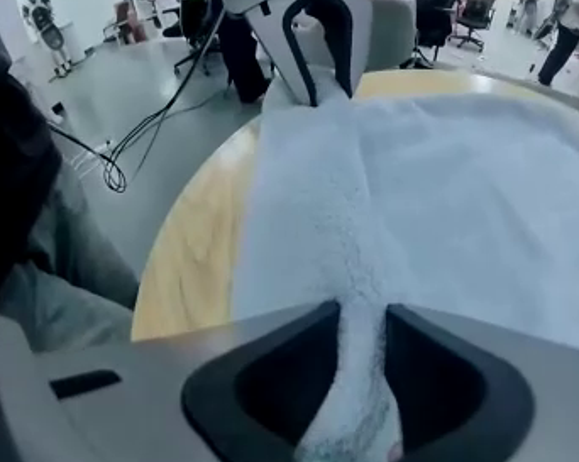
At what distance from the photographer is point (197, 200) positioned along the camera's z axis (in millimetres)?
200

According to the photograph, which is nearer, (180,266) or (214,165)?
(180,266)

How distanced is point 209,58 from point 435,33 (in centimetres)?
222.8

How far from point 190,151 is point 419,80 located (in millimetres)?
1541

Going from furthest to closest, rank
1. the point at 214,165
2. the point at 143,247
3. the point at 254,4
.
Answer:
the point at 143,247 > the point at 214,165 > the point at 254,4

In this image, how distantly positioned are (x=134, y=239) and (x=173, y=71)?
6.638 feet

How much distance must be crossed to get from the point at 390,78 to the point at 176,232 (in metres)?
0.30

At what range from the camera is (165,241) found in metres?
0.18

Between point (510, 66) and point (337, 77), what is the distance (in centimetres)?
396.8

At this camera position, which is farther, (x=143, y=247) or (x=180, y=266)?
(x=143, y=247)

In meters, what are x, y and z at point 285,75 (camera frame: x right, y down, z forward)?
(-0.009, -0.123, 0.184)

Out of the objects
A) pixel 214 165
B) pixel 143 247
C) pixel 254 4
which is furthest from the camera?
pixel 143 247

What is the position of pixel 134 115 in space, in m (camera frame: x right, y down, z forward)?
(-1.328, -0.873, 1.940)

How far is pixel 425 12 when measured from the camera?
1.17m

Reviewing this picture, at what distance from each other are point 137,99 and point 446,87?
266.8cm

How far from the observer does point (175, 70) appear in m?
2.35

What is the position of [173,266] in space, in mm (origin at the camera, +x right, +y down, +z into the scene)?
(-76, 24, 173)

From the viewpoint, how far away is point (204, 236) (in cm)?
18.2

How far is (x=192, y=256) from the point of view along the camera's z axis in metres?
0.17

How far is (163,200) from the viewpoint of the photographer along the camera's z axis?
4.501 feet

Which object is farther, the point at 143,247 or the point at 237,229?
the point at 143,247

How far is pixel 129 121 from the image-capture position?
190.9 cm

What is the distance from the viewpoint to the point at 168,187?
1.42m
